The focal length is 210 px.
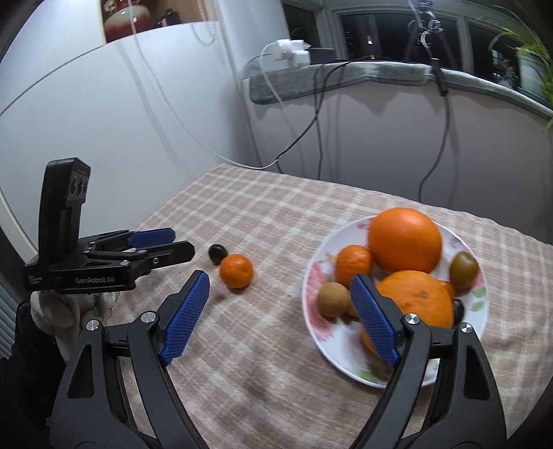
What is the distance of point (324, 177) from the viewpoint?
54.0 cm

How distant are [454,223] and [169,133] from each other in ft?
1.788

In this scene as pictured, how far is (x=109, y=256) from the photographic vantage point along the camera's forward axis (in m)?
0.127

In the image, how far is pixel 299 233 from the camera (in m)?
0.271

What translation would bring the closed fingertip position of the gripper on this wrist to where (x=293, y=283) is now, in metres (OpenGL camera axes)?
(0.015, -0.031, -0.088)

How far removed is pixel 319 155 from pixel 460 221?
1.194 feet

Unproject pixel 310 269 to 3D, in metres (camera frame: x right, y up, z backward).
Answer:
(0.029, -0.045, -0.187)

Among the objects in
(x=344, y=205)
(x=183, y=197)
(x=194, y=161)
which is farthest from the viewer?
(x=194, y=161)

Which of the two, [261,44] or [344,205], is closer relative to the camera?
[344,205]

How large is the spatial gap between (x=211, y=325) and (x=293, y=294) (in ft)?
0.298

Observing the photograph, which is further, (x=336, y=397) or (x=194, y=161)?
(x=194, y=161)

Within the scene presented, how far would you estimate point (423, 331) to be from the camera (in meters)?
0.060

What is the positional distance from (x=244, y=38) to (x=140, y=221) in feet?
1.826

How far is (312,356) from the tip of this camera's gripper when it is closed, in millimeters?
87

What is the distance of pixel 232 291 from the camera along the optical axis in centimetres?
22.3

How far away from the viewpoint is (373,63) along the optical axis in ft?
0.933

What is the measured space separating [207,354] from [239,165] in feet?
1.677

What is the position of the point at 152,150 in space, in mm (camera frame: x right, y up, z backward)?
(-264, 145, -377)

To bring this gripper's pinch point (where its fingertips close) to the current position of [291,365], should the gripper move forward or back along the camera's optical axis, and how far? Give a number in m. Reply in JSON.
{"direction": "forward", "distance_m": 0.019}

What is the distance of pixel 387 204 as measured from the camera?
10.88 inches

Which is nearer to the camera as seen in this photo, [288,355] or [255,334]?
[288,355]

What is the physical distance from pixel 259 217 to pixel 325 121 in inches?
11.08

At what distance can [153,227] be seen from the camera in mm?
359

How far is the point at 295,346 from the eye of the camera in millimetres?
162

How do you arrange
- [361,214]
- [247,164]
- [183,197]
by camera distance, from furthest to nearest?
[247,164] → [183,197] → [361,214]

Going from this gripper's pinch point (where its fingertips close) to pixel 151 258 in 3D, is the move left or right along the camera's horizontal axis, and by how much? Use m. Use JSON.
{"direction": "left", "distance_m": 0.099}

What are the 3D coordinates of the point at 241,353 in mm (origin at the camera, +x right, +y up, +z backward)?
(-33, -122, -163)
